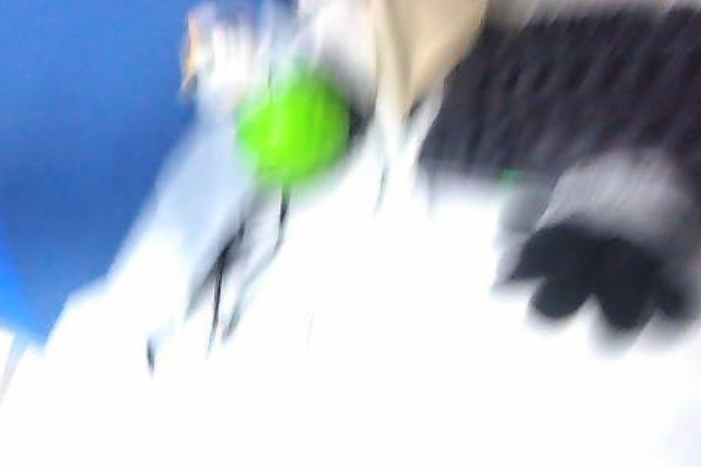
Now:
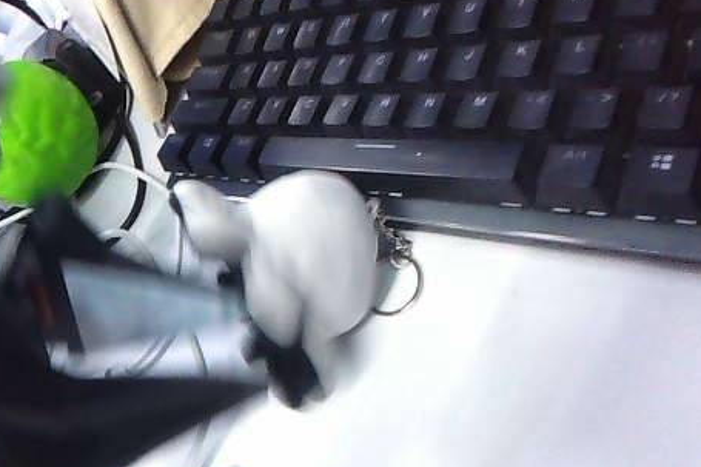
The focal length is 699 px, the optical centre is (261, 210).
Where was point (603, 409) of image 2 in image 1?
out of view
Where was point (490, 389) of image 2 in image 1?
out of view
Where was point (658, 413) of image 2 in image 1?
out of view
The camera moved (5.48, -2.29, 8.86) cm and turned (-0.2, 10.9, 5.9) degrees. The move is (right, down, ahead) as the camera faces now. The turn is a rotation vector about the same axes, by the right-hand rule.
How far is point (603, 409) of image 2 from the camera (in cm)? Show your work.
In image 1: out of view, so can't triangulate
Depth by eye ≈ 20.7 cm
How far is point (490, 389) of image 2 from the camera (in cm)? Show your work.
In image 1: out of view, so can't triangulate
Depth by eye ≈ 22.9 cm
